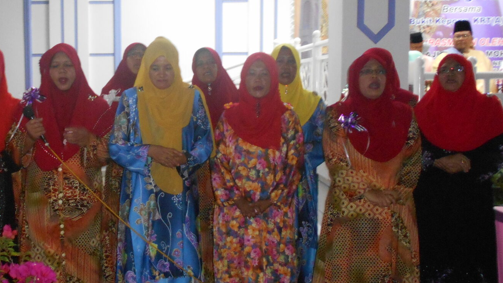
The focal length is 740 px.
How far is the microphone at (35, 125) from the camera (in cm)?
352.0
